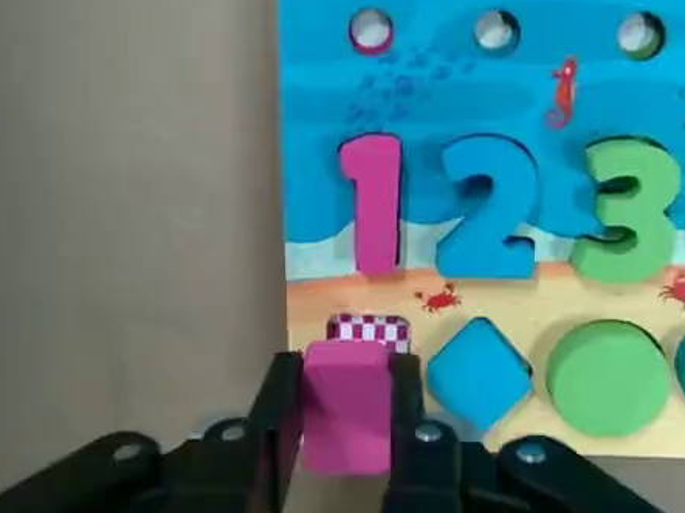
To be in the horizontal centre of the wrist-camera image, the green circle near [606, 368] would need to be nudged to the left.
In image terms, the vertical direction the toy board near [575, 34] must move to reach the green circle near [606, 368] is down.
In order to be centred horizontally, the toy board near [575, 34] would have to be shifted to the left.
